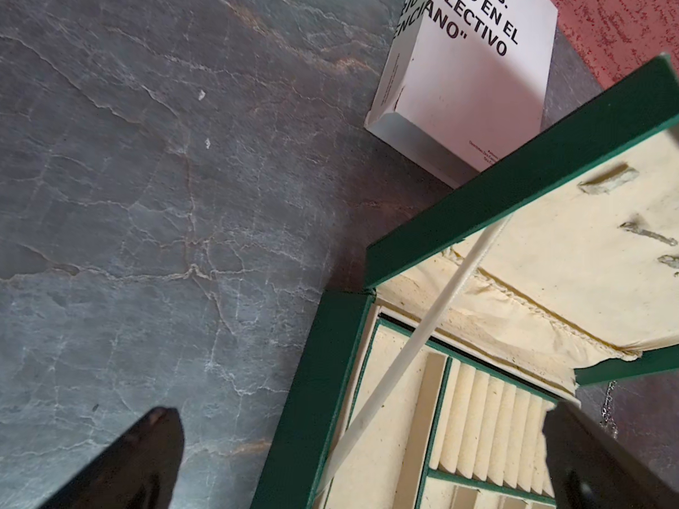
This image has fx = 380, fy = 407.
**Question:** How far must you still advance to be level with the dark green jewelry box at (645, 104), in inches? Leave out the unit.
**Answer:** 2.7

**Question:** Relative to my fingertips, how far to the side is the dark green jewelry box at (645, 104), in inches?
**Answer:** right: 3.8

**Question:** Is the dark green jewelry box at (645, 104) higher or lower than the gripper's aim point in the wrist camera, and by what distance, in inches?
**Answer:** up: 2.3

